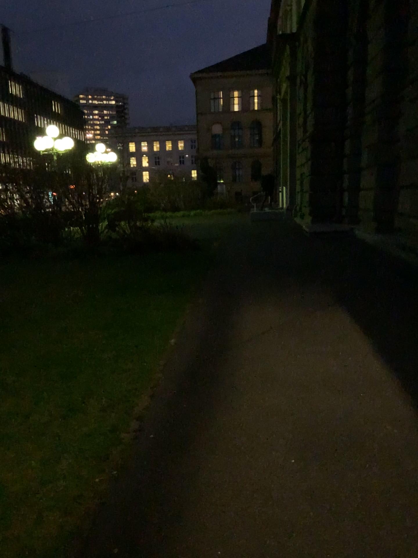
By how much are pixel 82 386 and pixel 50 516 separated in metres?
1.43

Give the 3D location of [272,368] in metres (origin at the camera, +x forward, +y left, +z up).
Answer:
(3.72, -0.52, -0.77)

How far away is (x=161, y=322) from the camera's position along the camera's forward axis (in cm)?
499

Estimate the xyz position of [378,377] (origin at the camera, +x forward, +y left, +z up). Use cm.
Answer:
(348, -129, -78)

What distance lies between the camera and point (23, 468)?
97.2 inches

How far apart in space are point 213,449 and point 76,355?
6.36 ft

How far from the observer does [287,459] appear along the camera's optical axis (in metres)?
2.48

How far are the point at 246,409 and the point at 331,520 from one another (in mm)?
1078

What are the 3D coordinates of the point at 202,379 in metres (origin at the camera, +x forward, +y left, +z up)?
(3.58, 0.04, -0.82)

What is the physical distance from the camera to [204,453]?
2594 mm

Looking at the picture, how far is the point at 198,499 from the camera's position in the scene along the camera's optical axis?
2219 millimetres

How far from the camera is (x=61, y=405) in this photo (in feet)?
10.5

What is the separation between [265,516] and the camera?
209 cm

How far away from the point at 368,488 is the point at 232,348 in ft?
6.76

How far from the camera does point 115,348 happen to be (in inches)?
168

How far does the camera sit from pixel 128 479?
2.39 m

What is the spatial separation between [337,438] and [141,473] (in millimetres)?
1126
